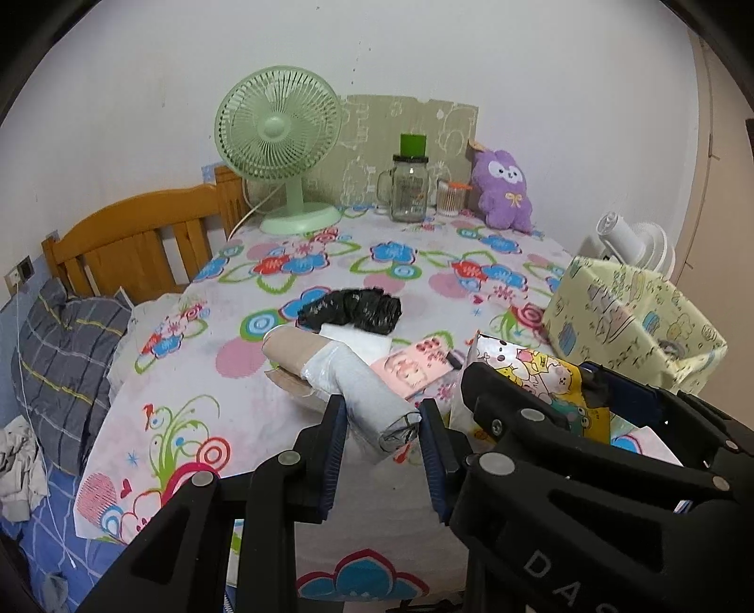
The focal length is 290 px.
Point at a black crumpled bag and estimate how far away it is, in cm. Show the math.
Location: (351, 309)
Endpoints: (300, 309), (401, 312)
Span in the image = sqrt((401 - 300)^2 + (312 - 309)^2) = 101 px
Real span: about 10.1 cm
Depth = focal length * real span / span in the image = 290 * 10.1 / 101 = 29.0 cm
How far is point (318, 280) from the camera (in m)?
0.375
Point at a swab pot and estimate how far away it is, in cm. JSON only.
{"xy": [450, 198], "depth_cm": 59.2}
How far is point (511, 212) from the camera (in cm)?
54.7
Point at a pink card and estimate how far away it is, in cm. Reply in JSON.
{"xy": [410, 368], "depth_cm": 23.3}
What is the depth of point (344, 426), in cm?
10.7
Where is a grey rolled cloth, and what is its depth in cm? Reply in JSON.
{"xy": [372, 401], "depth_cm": 11.3}
